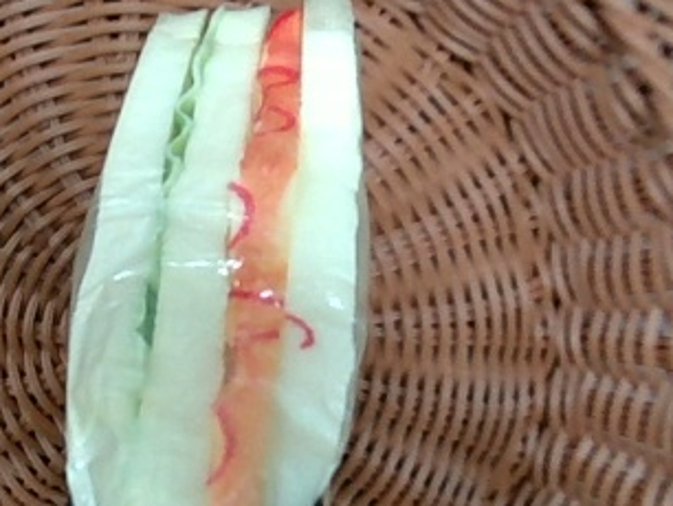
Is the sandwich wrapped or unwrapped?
It is wrapped in clear plastic.
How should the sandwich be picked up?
Gently, without squashing it
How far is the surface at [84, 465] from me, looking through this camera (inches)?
5.1
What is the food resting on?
A brown woven wicker basket
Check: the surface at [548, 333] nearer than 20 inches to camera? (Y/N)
Y
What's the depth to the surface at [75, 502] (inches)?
5.2
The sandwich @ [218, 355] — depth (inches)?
5.3
